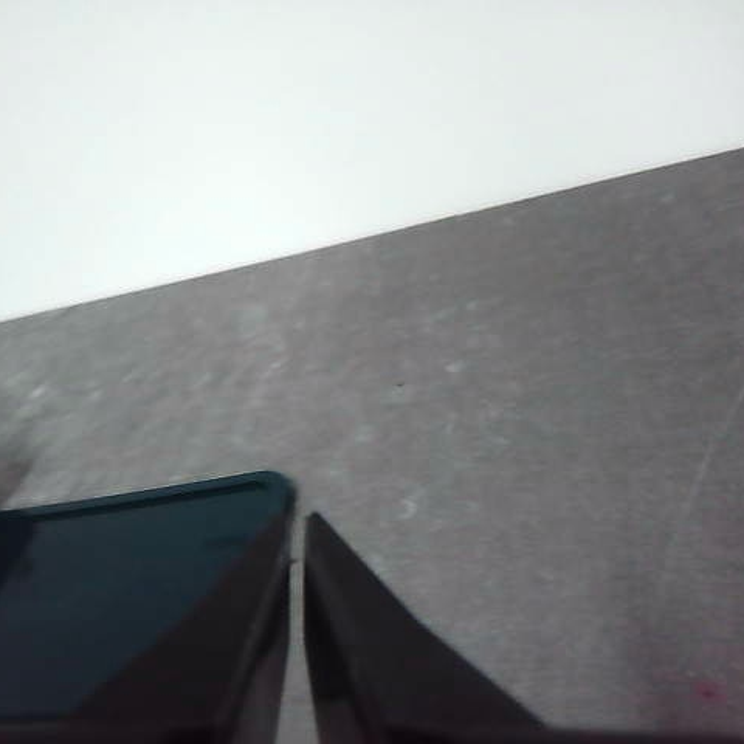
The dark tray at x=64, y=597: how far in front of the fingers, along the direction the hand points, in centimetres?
24.4 cm
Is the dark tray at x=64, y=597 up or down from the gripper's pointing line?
down
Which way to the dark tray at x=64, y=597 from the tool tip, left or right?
left
